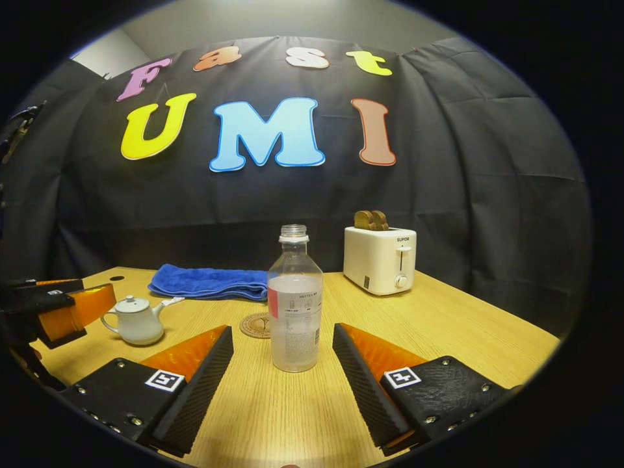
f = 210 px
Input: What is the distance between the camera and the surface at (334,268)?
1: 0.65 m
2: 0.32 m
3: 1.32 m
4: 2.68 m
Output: 1
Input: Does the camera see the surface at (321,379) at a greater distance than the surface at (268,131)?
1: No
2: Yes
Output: 1
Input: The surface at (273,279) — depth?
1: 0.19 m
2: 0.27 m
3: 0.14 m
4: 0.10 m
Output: 1
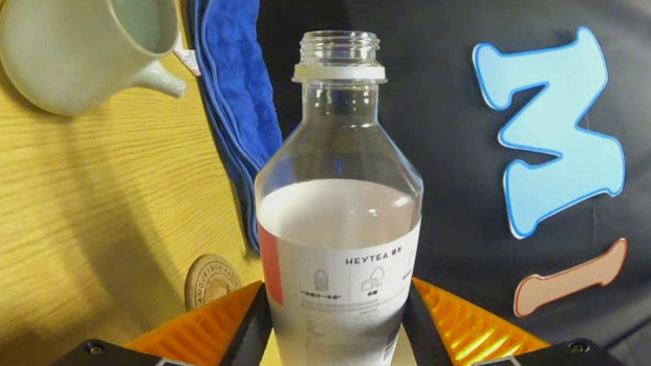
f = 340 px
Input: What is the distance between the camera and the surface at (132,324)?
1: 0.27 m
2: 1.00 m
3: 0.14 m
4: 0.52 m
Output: 3
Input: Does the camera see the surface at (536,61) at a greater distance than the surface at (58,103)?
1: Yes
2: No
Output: 1
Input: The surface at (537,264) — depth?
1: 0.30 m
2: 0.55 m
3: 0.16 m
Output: 2
